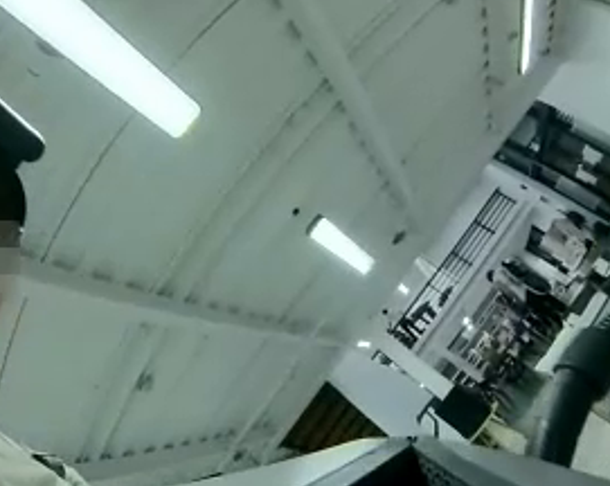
Q: What distance is the surface at (415, 39) from the camera at?
A: 2.49 metres
Q: Report the depth value at the surface at (485, 129).
A: 4.14 metres
Q: which one closer to camera, the surface at (219, 277) or the surface at (444, 149)?
A: the surface at (219, 277)
Q: Give the depth of the surface at (309, 417) relative to the camera.
A: 4.76 metres
Q: Report the depth value at the surface at (449, 120).
A: 3.48 metres
Q: Where along the depth axis is the surface at (417, 100), counting from the camera?
A: 2.96 metres
Q: Tell me the distance between the surface at (485, 129) and the surface at (415, 39).
A: 2.28 metres
